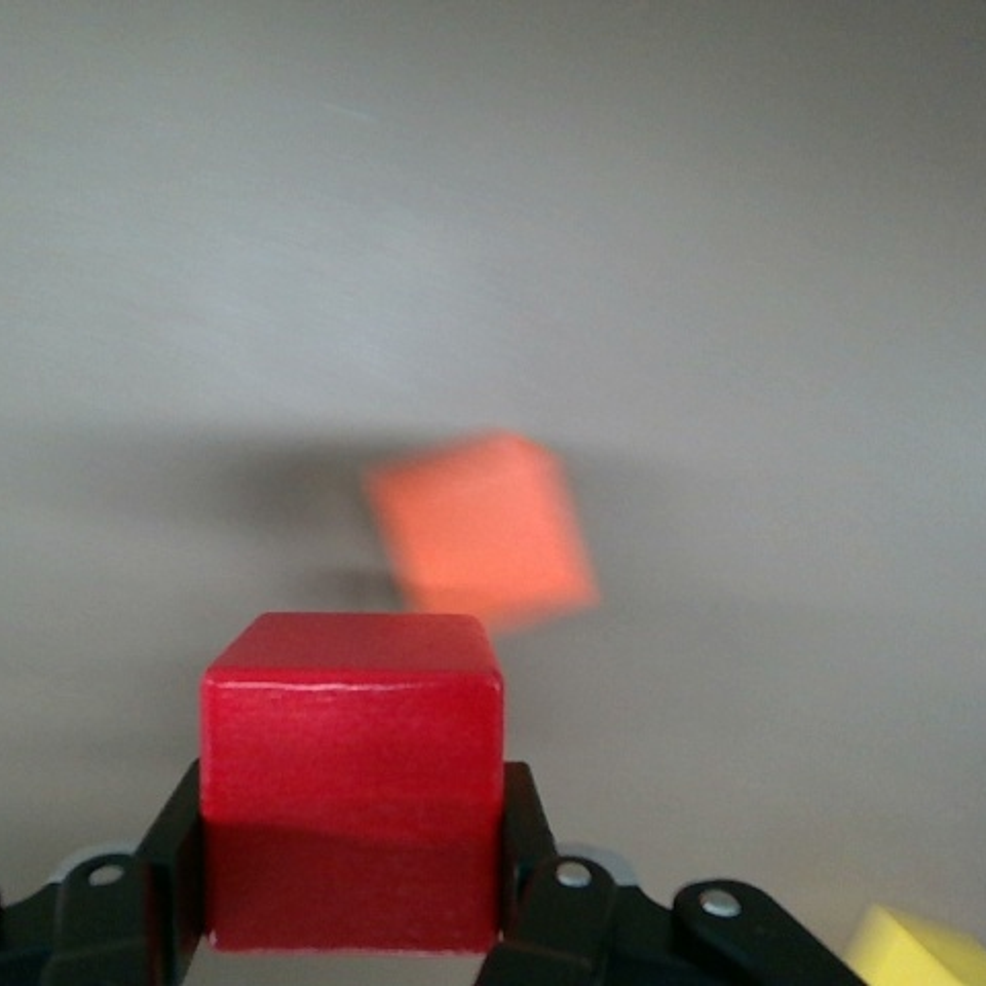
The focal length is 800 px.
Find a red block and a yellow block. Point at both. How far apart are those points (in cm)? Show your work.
Red block: at (350, 724), depth ~ 12.8 cm
Yellow block: at (898, 950), depth ~ 31.6 cm
Gap across the image ~ 25.1 cm
Depth gap = 31.6 - 12.8 = 18.8 cm
Distance = sqrt(gap across the image**2 + depth gap**2) = sqrt(25.1**2 + 18.8**2) = 31.4 cm
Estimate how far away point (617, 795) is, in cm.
30.2
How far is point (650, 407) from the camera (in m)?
0.281
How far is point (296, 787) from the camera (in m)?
0.129
